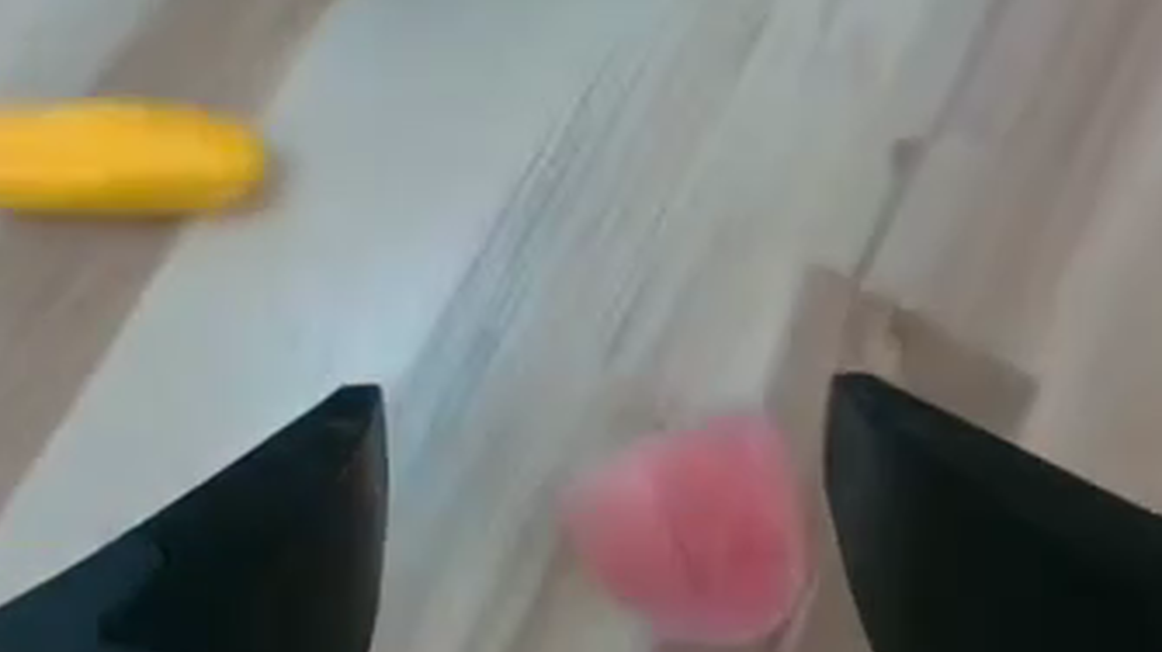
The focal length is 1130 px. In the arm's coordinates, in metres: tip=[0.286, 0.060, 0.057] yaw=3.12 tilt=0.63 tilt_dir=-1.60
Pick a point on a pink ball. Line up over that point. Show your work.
Pink ball: pixel (681, 518)
Going straight down, the gripper lands at: (560, 480)
Offset right in the image: about 0.017 m
Offset up in the image: about -0.006 m
Image right, in the arm's axes = (cos(yaw), sin(yaw)) = (cos(3.12), sin(3.12)) = (-1.000, 0.022)
Image up, in the arm's axes = (-sin(yaw), cos(yaw)) = (-0.022, -1.000)
Move = offset right * image right + offset up * image up = 0.017 * (-1.000, 0.022) + (-0.006) * (-0.022, -1.000) = (-0.017, 0.006) m
Target = tip + move = (0.286, 0.060) + (-0.017, 0.006) = (0.269, 0.066) m
Length of the move = sqrt((-0.017)^2 + 0.006^2) = 0.018 m
Lined up already (within 0.02 m)? 0.018 < 0.02, so yes
